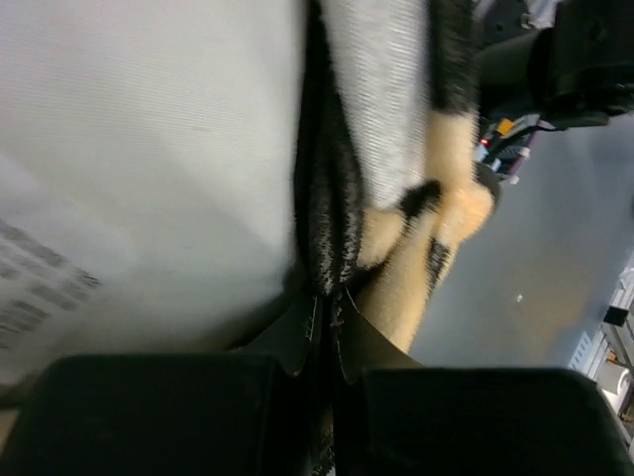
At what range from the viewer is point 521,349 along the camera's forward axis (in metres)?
0.470

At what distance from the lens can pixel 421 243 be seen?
5.58 inches

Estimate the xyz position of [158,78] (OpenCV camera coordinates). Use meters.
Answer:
(-0.045, -0.044, 0.105)

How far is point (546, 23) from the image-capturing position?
387 mm

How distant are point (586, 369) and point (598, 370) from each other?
0.057 metres

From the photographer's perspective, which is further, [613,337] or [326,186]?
[613,337]

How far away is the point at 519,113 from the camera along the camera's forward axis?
0.998 ft

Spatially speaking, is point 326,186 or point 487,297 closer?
point 326,186

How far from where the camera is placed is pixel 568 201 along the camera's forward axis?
482 millimetres

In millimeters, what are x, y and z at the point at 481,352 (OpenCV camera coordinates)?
(175, 124, 420)

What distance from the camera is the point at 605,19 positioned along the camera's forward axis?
22.5cm

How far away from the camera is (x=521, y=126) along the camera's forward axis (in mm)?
382

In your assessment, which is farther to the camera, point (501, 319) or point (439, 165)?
point (501, 319)

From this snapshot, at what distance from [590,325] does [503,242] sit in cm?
30.5

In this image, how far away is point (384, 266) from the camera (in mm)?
144

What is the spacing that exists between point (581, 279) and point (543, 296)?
10.5 cm

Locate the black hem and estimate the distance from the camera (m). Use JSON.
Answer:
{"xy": [327, 198], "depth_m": 0.134}

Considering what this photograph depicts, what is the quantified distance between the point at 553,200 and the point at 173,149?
18.68 inches

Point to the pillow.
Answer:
(150, 149)
